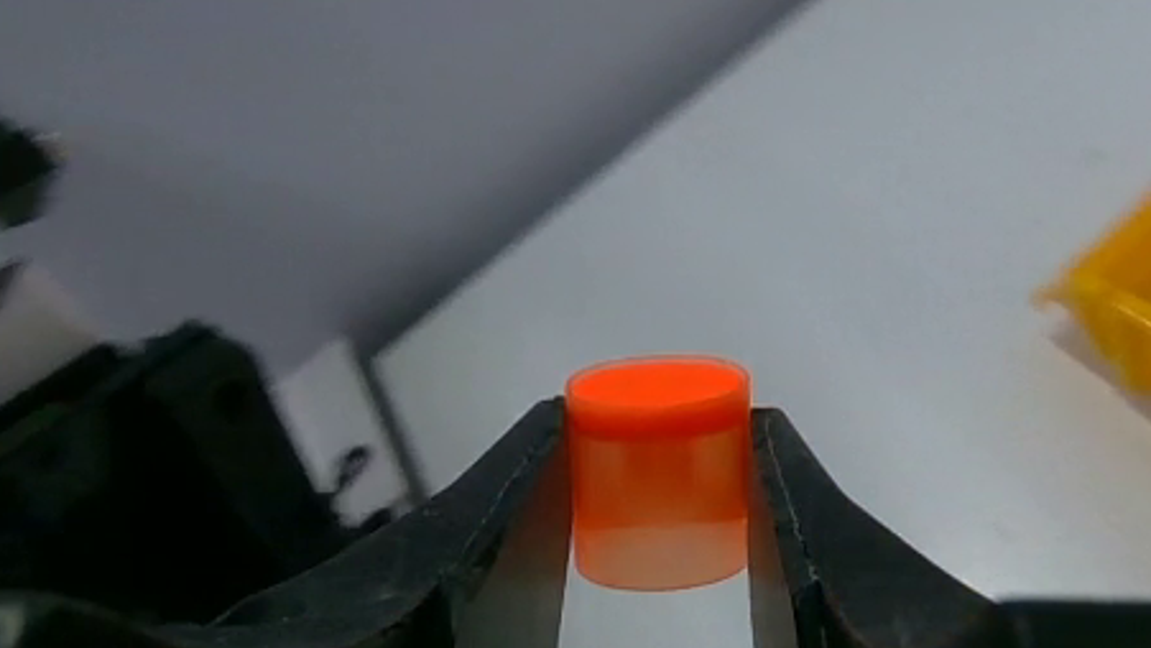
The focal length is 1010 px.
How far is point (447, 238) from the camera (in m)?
0.795
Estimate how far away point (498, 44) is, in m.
0.738
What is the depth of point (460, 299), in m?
0.762
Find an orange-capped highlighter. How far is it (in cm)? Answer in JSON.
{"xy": [662, 422], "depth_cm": 13.1}
